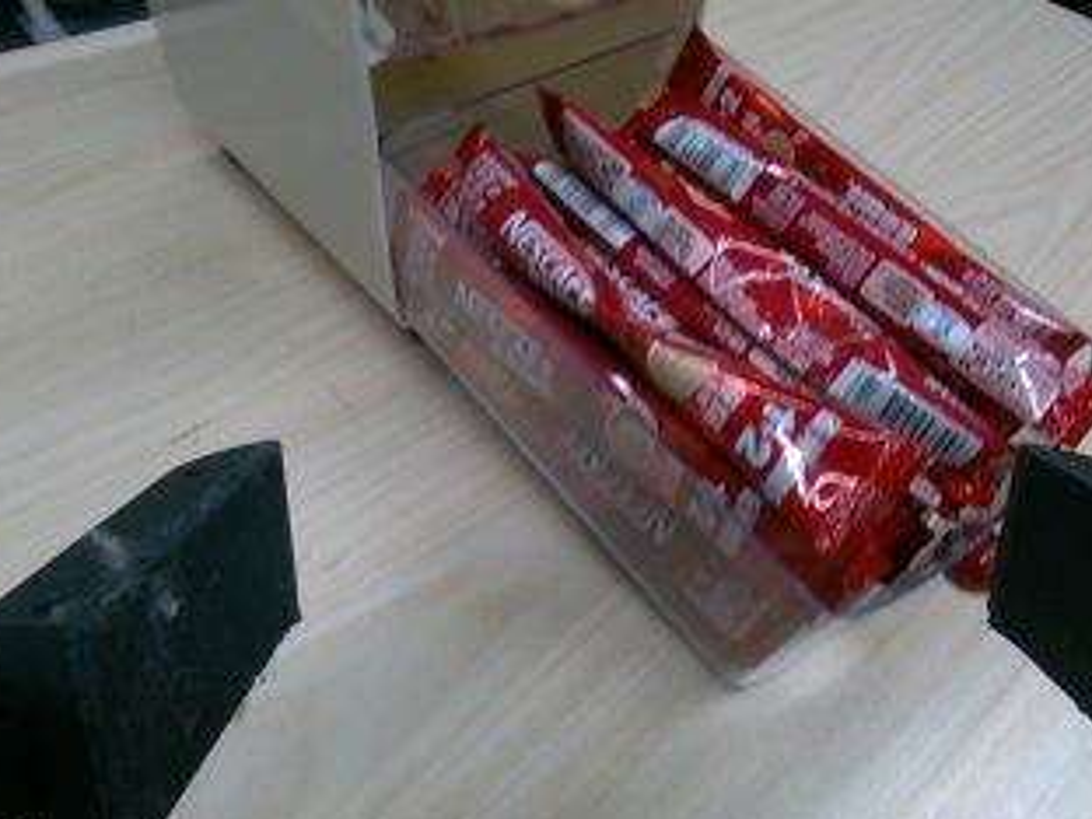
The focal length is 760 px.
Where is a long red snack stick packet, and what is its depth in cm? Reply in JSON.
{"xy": [705, 78], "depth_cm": 24.0}
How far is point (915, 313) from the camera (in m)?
0.198
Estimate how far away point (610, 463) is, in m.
0.192
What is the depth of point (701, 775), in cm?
18.2
